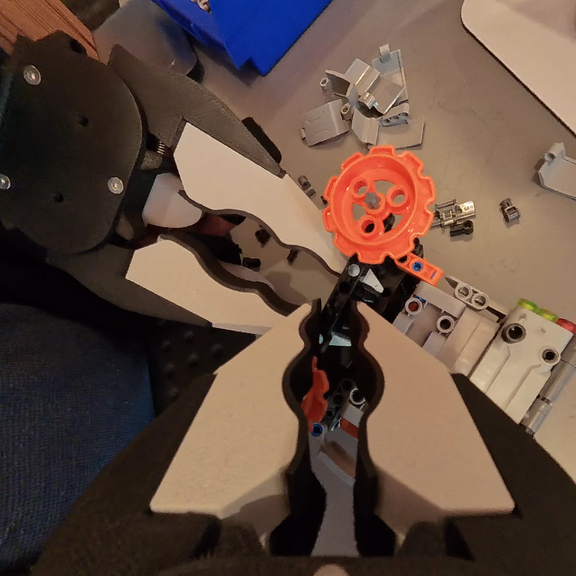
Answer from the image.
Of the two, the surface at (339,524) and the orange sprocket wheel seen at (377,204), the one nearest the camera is the orange sprocket wheel seen at (377,204).
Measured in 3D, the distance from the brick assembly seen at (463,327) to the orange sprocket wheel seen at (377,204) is 6 centimeters.
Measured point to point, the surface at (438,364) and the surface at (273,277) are 23 centimeters apart.
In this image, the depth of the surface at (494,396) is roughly 13 centimeters.
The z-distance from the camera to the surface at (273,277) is 32 centimeters.
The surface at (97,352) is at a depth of 26 centimeters.
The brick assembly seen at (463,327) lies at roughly 14 centimeters from the camera.
